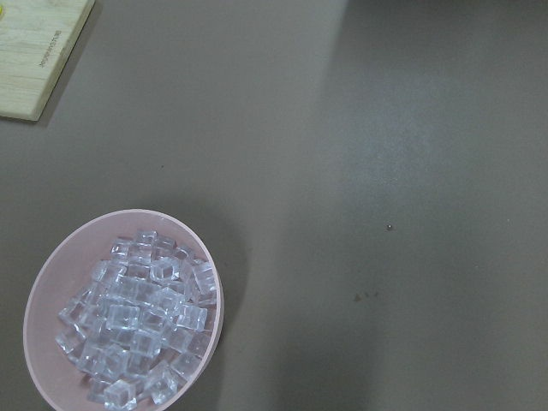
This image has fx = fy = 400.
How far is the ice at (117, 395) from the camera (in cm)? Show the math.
Physical size ≈ 2.7 cm
Opposite edges: (105, 396), (134, 394)
Apparent size = √((134 − 105)² + (396 − 394)²) = 29 px
Depth = focal length × physical size / apparent size = 400 × 2.7 / 29 = 37.2 cm
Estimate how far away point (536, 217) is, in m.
0.43
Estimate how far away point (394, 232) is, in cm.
44.9
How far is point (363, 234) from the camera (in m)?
0.45
